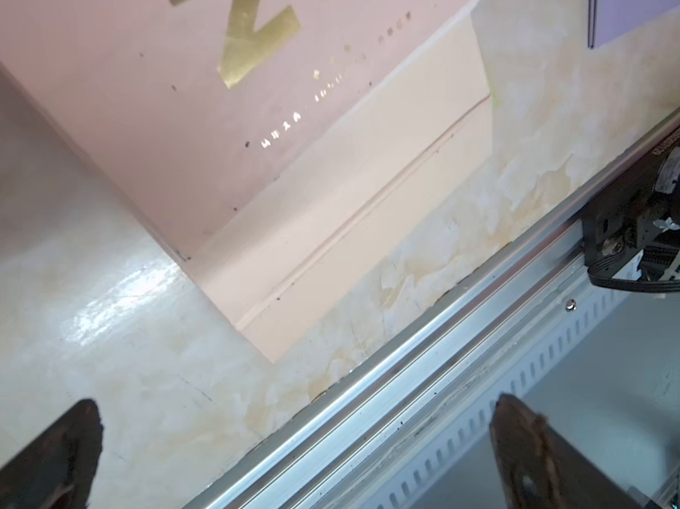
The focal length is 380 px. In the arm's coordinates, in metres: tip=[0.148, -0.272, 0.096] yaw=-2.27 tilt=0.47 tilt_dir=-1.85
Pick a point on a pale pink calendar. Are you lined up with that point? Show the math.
Pale pink calendar: pixel (195, 3)
Spot straight below the gripper: (225, 297)
Gap right in the image ≈ -0.008 m
Gap up in the image ≈ 0.094 m
Image right, in the arm's axes = (cos(yaw), sin(yaw)) = (cos(-2.27), sin(-2.27)) = (-0.644, -0.765)
Image up, in the arm's axes = (-sin(yaw), cos(yaw)) = (0.765, -0.644)
Move = gap right × image right + gap up × image up = -0.008 × (-0.644, -0.765) + 0.094 × (0.765, -0.644) = (0.077, -0.054) m
Goal = tip + move = (0.148, -0.272) + (0.077, -0.054) = (0.225, -0.326) m
Length of the move = √(0.077² + (-0.054)²) = 0.094 m
Lined up (within 0.02 m)? 0.094 ≥ 0.02, so no
